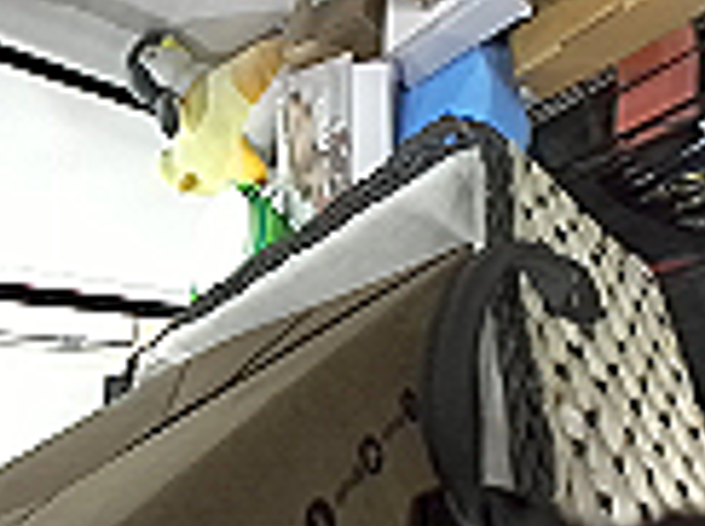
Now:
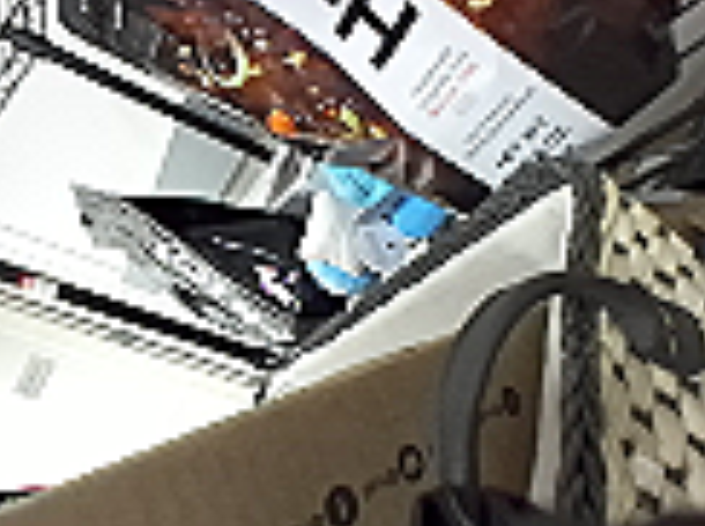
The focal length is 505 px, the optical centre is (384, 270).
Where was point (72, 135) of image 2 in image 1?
out of view
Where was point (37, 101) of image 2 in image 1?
out of view
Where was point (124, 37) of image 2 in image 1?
out of view
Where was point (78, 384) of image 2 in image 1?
out of view
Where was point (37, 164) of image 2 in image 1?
out of view
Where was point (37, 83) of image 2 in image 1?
out of view
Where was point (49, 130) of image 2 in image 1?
out of view
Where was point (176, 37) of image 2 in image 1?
out of view
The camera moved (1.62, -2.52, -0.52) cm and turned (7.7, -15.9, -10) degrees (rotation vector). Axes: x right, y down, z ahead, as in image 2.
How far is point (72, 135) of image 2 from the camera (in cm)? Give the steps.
In image 1: out of view, so can't triangulate
Depth by eye: about 93.9 cm
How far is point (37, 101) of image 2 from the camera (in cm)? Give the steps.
In image 1: out of view, so can't triangulate
Depth by eye: about 86.9 cm
